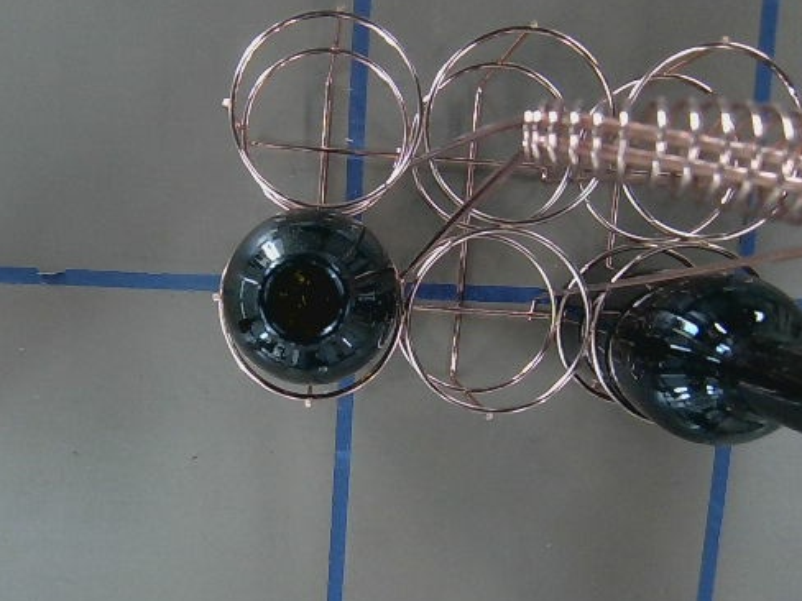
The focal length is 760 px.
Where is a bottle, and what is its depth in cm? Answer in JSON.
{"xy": [714, 357], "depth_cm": 28.8}
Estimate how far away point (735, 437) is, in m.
0.30
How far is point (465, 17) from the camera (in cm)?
44.1
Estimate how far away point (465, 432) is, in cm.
47.4
